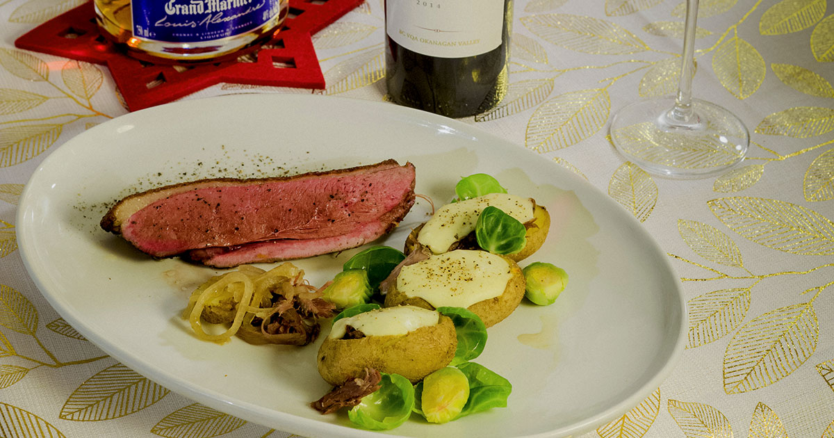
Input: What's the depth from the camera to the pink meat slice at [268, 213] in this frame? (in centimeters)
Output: Somewhere near 65.0 centimeters.
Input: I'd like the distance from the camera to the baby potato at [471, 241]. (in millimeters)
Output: Somewhere near 617 millimeters.
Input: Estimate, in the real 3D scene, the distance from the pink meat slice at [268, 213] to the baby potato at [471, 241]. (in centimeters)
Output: About 11.5 centimeters, straight-line.
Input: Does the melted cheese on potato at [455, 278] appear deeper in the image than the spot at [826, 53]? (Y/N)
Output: N
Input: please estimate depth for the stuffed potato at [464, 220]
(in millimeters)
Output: About 622 millimeters from the camera.
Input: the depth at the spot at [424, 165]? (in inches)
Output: 27.4 inches or so.
